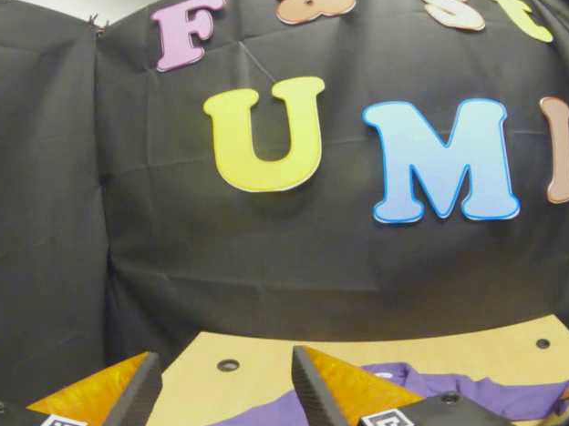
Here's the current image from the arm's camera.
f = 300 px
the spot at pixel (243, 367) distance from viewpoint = 26.2 inches
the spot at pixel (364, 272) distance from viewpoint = 29.3 inches
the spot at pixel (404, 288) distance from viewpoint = 28.4 inches
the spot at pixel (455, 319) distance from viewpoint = 27.5 inches
